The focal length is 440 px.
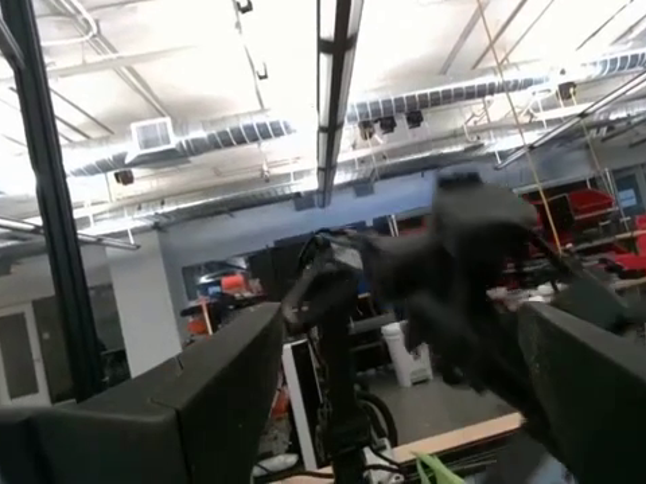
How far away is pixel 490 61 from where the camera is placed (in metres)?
3.52

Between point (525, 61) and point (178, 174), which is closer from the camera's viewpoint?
point (525, 61)

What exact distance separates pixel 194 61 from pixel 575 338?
3187 millimetres

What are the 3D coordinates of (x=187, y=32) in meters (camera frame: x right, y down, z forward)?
(-0.784, -1.224, 2.611)

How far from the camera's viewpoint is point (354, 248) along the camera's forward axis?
451mm

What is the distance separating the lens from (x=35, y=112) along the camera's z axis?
66.4cm

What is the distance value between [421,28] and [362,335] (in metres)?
2.40

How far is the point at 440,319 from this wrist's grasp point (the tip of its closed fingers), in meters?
0.21

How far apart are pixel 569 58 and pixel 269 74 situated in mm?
2492

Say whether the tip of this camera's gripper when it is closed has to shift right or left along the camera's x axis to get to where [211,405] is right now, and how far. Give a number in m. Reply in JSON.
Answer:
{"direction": "left", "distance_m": 0.036}

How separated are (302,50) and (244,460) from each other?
125.26 inches

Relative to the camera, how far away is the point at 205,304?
2453 millimetres

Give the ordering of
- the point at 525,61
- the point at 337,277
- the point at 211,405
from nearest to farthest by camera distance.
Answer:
1. the point at 211,405
2. the point at 337,277
3. the point at 525,61

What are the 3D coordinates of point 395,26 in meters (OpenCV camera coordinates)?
(0.483, -1.436, 2.861)

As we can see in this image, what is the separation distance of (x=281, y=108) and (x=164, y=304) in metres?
2.36

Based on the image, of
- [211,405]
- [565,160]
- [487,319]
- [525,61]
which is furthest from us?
[565,160]

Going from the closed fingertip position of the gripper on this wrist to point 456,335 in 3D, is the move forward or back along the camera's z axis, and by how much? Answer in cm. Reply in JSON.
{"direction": "forward", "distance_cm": 18.9}

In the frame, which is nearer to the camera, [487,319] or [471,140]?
[487,319]

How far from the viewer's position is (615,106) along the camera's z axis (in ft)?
13.04

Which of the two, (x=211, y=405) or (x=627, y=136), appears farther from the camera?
(x=627, y=136)

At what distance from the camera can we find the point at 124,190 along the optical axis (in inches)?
166.37

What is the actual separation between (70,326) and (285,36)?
2.58 meters

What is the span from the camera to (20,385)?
4002 millimetres

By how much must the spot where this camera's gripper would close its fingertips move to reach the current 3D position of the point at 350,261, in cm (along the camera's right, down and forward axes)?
(1.2, 0.3, 37.1)

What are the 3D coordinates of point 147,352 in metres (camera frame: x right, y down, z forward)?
(-1.736, 1.106, 4.476)

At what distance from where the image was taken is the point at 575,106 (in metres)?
3.93

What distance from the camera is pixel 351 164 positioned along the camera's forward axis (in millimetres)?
4347
